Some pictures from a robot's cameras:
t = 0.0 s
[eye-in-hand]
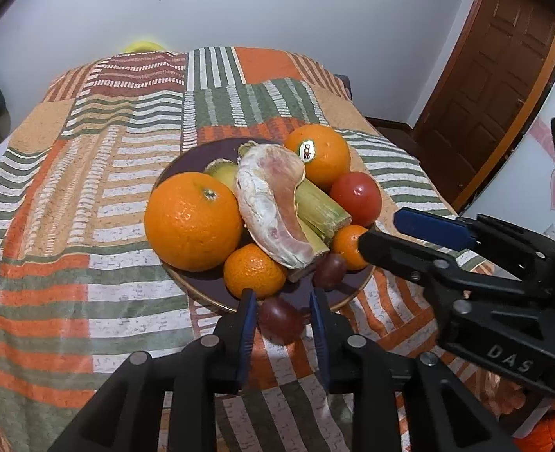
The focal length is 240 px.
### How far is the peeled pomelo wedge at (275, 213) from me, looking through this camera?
~13.1 cm.

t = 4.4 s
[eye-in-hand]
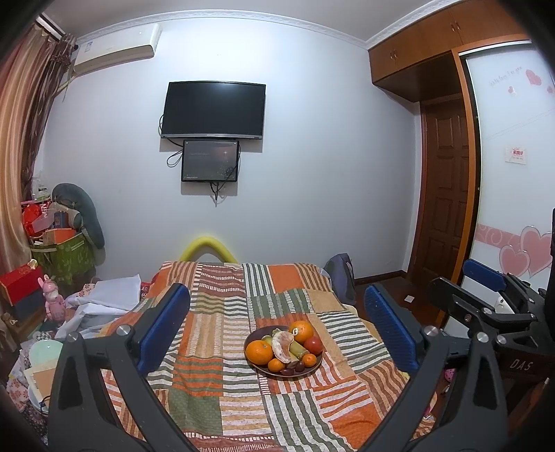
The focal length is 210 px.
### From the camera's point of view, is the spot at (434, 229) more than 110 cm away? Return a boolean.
True

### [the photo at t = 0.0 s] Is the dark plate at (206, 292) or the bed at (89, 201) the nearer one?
The dark plate.

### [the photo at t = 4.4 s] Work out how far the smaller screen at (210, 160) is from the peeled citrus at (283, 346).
~123.4 cm.

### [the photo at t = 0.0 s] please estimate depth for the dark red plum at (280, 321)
~12.3 cm.

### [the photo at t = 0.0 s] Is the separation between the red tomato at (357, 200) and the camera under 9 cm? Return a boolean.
False

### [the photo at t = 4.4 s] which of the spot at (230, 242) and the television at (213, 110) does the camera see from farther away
The spot at (230, 242).

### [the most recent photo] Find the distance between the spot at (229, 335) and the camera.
~50.8 cm.

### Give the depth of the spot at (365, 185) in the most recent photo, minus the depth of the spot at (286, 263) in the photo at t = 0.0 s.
165.4 cm.

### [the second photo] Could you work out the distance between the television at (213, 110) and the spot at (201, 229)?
~84.9 cm.

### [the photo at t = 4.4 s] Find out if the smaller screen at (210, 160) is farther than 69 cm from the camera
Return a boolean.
True

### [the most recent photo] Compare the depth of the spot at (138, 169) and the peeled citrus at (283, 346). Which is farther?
The spot at (138, 169).

